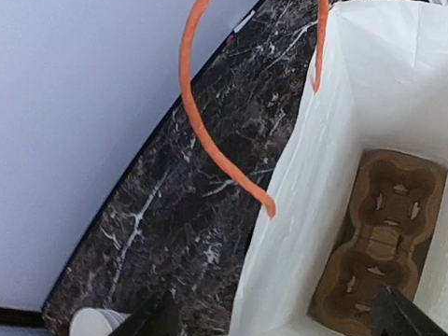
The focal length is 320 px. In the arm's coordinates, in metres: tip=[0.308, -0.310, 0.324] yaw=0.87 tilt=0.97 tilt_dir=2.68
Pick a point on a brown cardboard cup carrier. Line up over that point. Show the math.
Brown cardboard cup carrier: at (377, 240)
Spot straight below the gripper: (356, 298)
Offset right in the picture ~ 0.031 m
Offset up in the picture ~ 0.064 m
Picture right, in the arm's axes = (cos(yaw), sin(yaw)) = (cos(0.87), sin(0.87)) = (0.645, 0.764)
Picture up, in the arm's axes = (-sin(yaw), cos(yaw)) = (-0.764, 0.645)
Move = offset right * picture right + offset up * picture up = 0.031 * (0.645, 0.764) + 0.064 * (-0.764, 0.645) = (-0.029, 0.065) m
New position = tip + move = (0.308, -0.310) + (-0.029, 0.065) = (0.279, -0.245) m
Length of the move = sqrt((-0.029)**2 + 0.065**2) = 0.071 m
Lined up already (within 0.02 m)? 0.071 >= 0.02, so no
